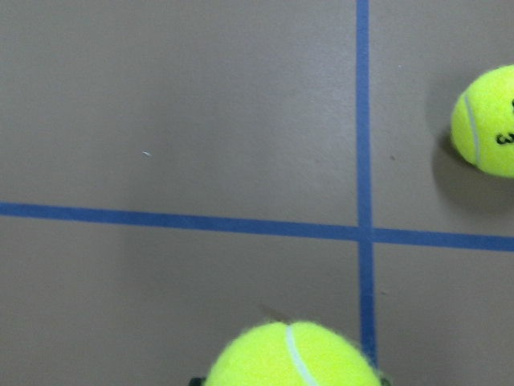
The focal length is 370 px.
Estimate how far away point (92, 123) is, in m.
0.291
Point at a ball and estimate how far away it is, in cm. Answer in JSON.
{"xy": [483, 117], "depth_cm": 22.5}
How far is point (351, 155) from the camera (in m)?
0.274
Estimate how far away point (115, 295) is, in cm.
25.4
